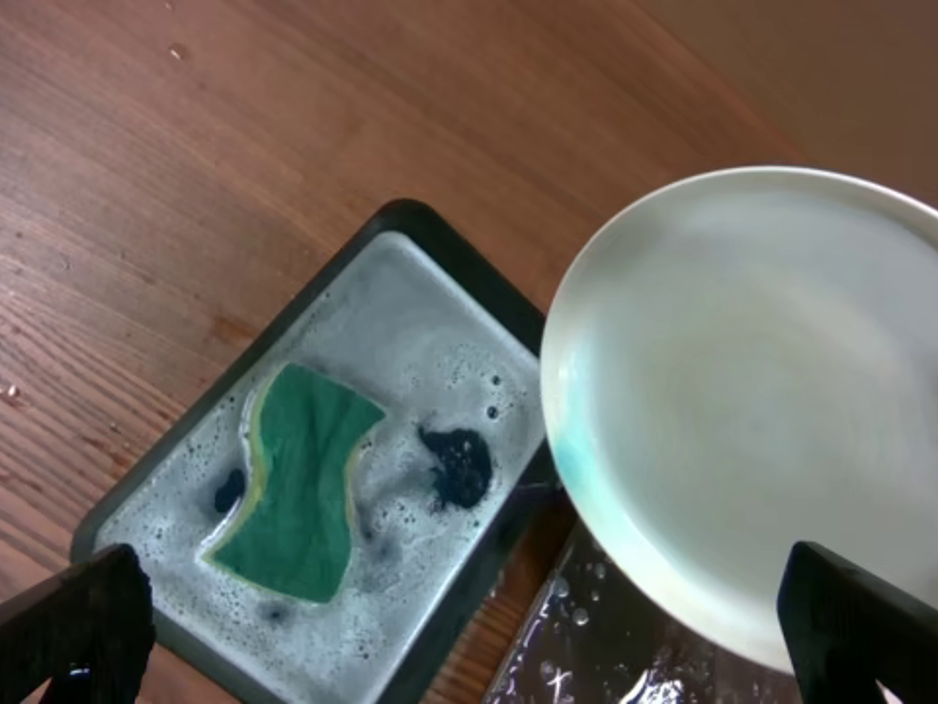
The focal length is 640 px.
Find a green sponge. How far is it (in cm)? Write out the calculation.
Location: (299, 480)
Opposite edges: (268, 588), (333, 379)
Size in the image = √((333 − 268)² + (588 − 379)²) = 219 px
True size ≈ 11.9 cm
Depth = focal length × true size ÷ size in the image = 640 × 11.9 ÷ 219 = 34.8 cm
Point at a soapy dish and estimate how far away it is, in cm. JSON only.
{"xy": [759, 392], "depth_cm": 22.5}
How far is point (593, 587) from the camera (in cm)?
42.0
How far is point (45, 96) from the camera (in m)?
0.351
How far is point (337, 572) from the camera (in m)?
0.353
